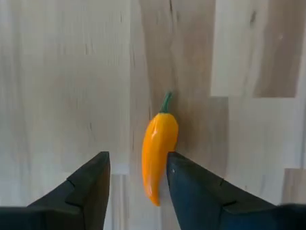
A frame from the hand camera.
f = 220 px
(1) How far left/right must the TCP travel to sit in line with the orange pepper at (159, 156)? Use a full sentence.
Solution: Laterally, the orange pepper at (159, 156) lies away from the gripper tips by 11 millimetres to the right.
